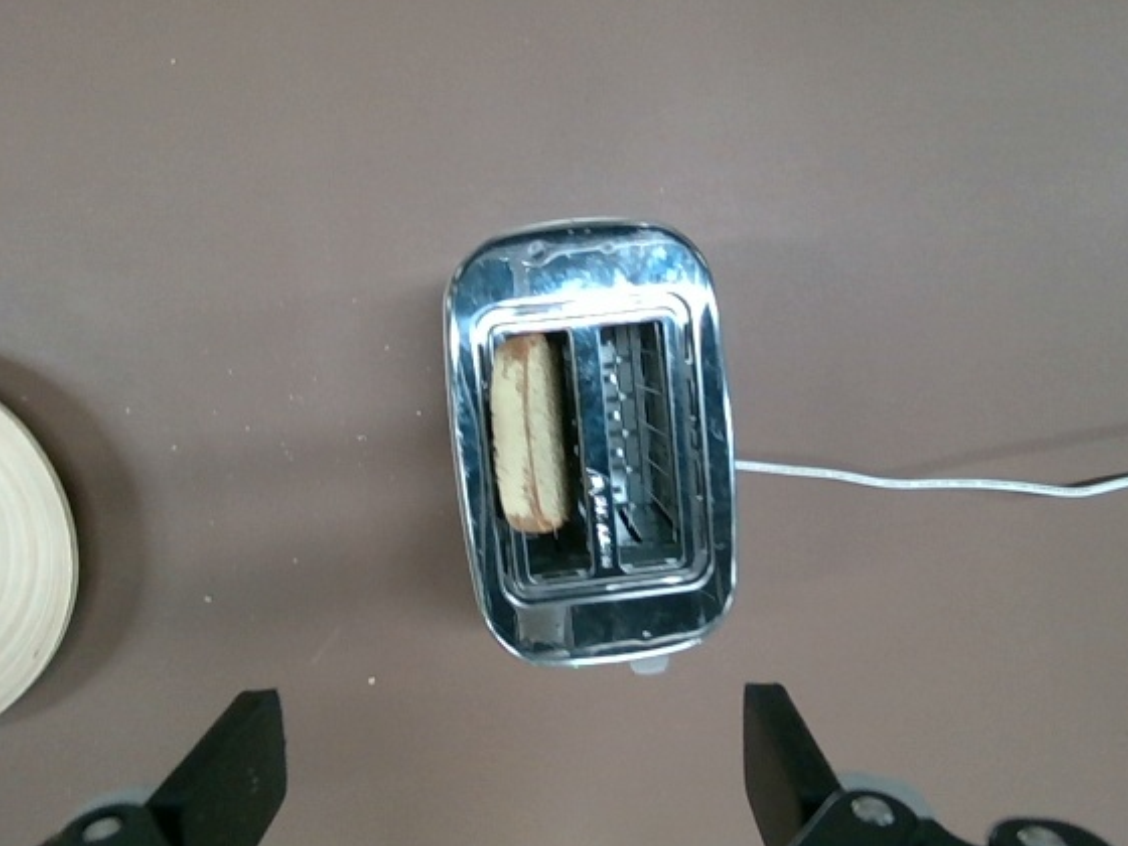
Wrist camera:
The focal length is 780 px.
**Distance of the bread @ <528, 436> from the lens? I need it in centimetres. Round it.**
roughly 40 centimetres

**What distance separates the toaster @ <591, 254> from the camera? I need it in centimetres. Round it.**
roughly 42 centimetres

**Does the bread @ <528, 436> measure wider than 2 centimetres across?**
yes

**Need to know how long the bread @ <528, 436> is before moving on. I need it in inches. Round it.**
roughly 4 inches

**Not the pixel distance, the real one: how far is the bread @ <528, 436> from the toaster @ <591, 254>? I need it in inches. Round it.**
roughly 4 inches

